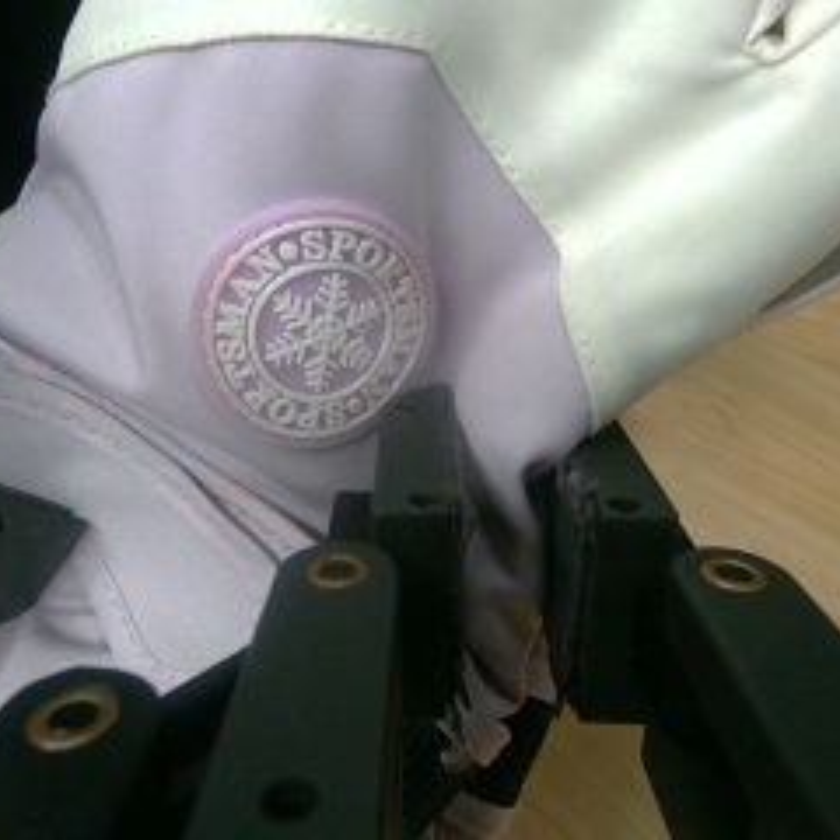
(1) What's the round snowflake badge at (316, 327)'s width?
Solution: Just about 27 millimeters.
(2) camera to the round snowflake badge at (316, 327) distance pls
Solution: Maybe 89 millimeters.
